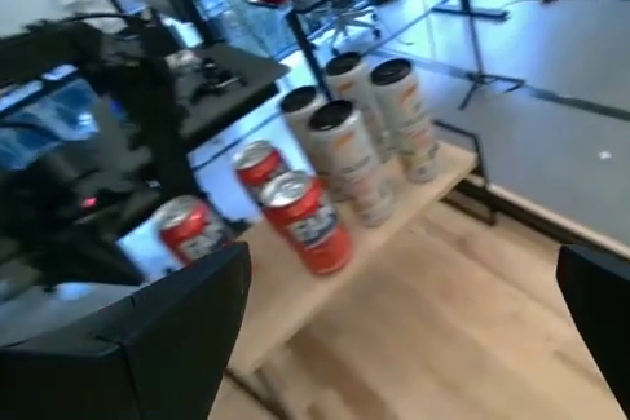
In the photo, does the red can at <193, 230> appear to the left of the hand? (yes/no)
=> Yes
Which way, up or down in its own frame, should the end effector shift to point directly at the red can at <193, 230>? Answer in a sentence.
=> It's down in the gripper's frame.
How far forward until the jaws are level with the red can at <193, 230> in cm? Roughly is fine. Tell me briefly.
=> Still 33 centimeters.
